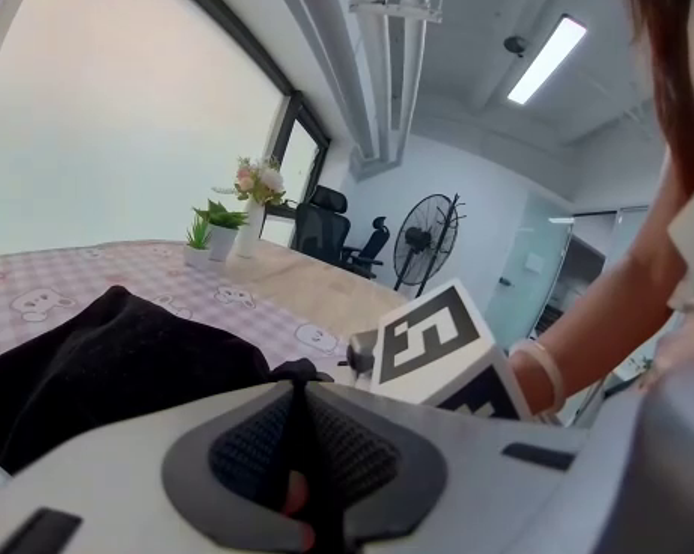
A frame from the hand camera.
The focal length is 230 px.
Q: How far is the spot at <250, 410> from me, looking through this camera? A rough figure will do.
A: Its depth is about 3 inches.
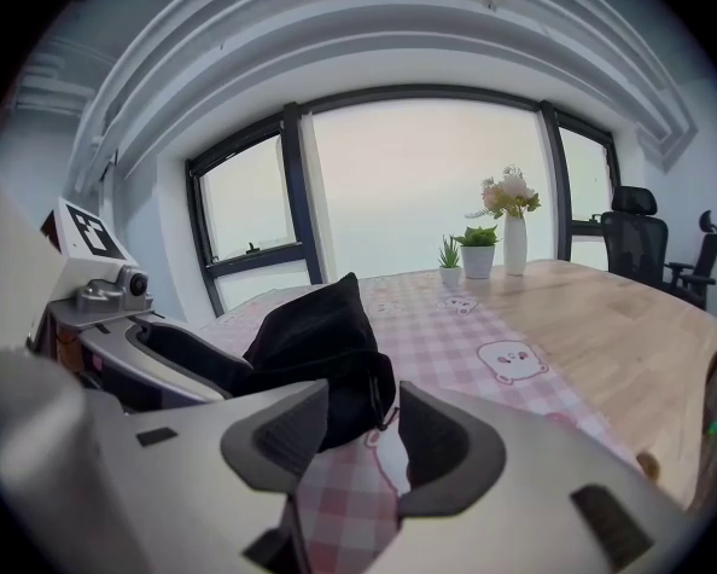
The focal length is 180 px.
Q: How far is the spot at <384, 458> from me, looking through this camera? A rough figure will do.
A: Its depth is about 4 inches.
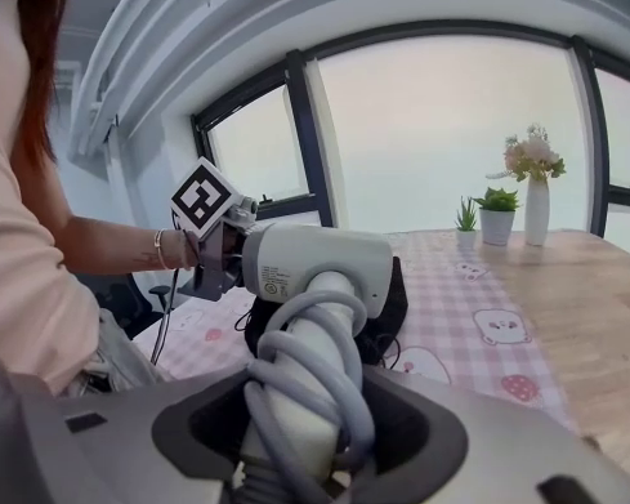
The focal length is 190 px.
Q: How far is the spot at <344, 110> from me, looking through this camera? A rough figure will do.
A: Its depth is about 39 inches.
